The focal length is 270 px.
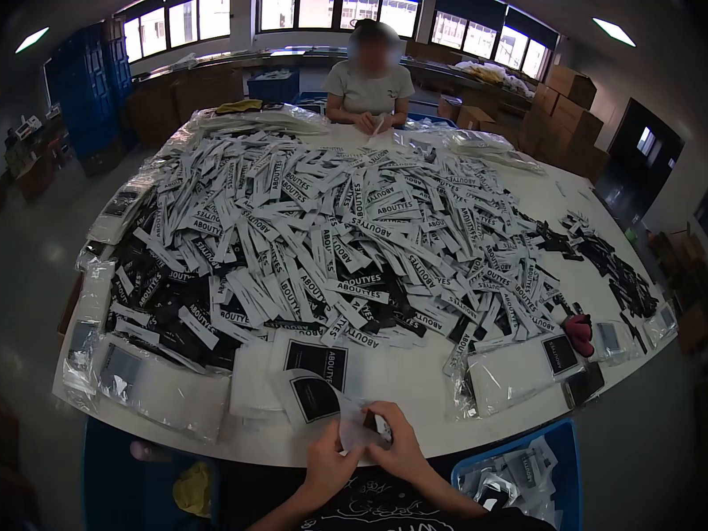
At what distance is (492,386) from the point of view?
1.357 ft

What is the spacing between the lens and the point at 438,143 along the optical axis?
1.054 metres

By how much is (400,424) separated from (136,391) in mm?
431

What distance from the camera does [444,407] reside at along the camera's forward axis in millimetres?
416

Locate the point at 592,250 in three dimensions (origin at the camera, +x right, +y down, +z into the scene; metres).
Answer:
(0.904, -0.056, 0.730)

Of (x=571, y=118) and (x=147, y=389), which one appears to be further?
(x=571, y=118)

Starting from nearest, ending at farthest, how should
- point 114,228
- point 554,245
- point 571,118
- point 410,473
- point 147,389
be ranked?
point 410,473 < point 147,389 < point 114,228 < point 554,245 < point 571,118

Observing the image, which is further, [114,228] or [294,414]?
[114,228]

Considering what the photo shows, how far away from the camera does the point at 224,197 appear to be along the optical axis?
1.776 ft

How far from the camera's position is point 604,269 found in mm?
708

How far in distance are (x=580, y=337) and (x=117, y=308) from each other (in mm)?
1020

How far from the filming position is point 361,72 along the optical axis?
1002 mm

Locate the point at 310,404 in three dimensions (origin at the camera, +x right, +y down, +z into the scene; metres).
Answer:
(-0.066, 0.214, 0.377)

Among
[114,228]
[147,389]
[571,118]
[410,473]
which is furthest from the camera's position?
[571,118]

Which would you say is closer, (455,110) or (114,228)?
(114,228)

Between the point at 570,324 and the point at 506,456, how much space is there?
379 mm

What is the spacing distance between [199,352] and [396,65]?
1.295 m

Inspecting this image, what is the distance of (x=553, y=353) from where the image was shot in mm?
440

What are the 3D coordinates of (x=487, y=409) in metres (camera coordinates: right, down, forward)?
(0.240, 0.258, 0.395)

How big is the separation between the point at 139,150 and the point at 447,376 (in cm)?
313.5

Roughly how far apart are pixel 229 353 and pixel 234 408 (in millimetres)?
97

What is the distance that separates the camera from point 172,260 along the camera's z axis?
484mm

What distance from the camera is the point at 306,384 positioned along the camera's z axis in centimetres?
37.7
